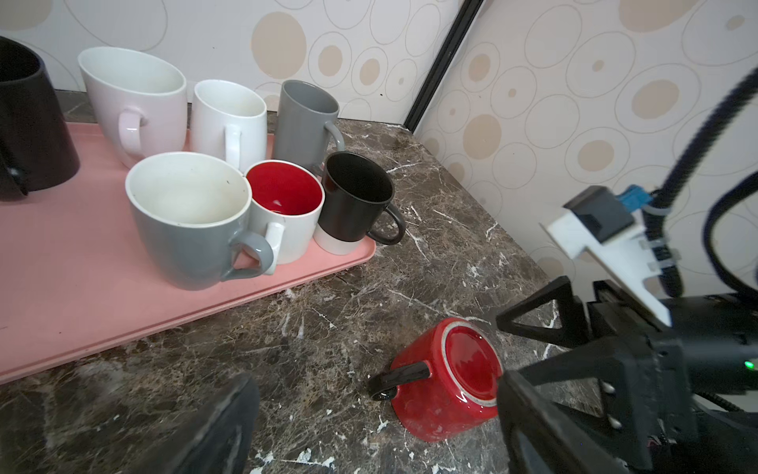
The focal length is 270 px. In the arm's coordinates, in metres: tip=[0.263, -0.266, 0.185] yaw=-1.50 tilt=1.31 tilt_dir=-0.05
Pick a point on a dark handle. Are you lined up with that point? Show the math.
Dark handle: pixel (394, 379)
Where the gripper would land if lowered straight down: (279, 472)
Gap right in the image ≈ 0.078 m
Gap up in the image ≈ 0.058 m
Image right, in the arm's axes = (cos(yaw), sin(yaw)) = (cos(-1.50), sin(-1.50)) = (0.071, -0.997)
Image up, in the arm's axes = (-sin(yaw), cos(yaw)) = (0.997, 0.071)
Move = gap right * image right + gap up * image up = 0.078 * (0.071, -0.997) + 0.058 * (0.997, 0.071) = (0.063, -0.074) m
Target = tip + move = (0.263, -0.266) + (0.063, -0.074) = (0.326, -0.340) m
Distance to move = sqrt(0.063^2 + (-0.074)^2) = 0.097 m
Lined up (within 0.02 m)? 0.097 >= 0.02, so no
